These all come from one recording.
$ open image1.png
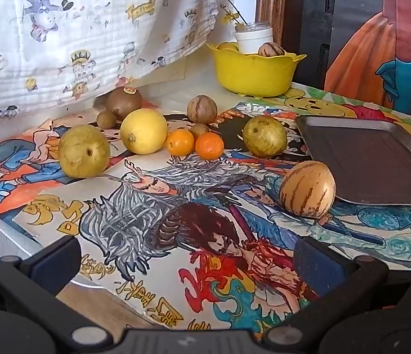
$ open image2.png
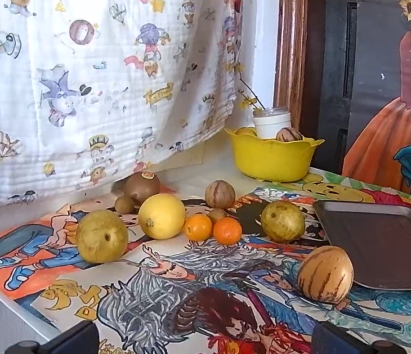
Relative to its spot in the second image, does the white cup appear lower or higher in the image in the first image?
higher
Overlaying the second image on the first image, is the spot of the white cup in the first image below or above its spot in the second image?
above
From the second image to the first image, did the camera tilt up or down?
down
